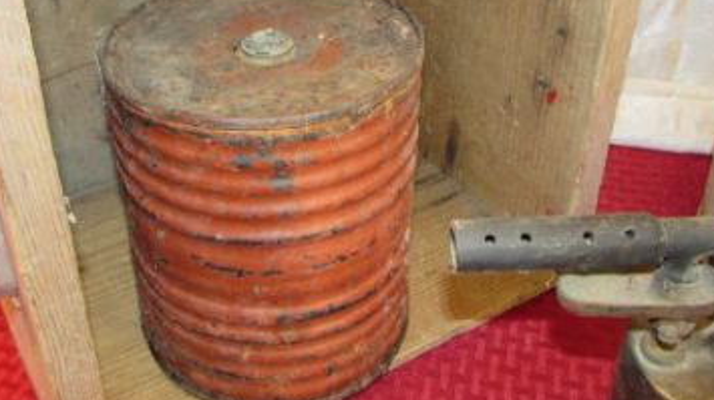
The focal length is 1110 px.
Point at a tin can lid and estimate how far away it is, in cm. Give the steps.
Location: (262, 53)
Endpoints: (101, 61), (419, 45)
Apparent size = sqrt((419 - 101)^2 + (61 - 45)^2) = 318 px
Physical size ≈ 15.2 cm
Distance = focal length * physical size / apparent size = 1110 * 15.2 / 318 = 53.1 cm
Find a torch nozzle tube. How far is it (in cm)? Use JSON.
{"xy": [604, 244], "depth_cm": 41.2}
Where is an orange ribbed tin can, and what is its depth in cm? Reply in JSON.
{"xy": [266, 181], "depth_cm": 49.1}
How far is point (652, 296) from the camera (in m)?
0.437
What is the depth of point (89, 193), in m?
0.748
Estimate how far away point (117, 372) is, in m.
0.597
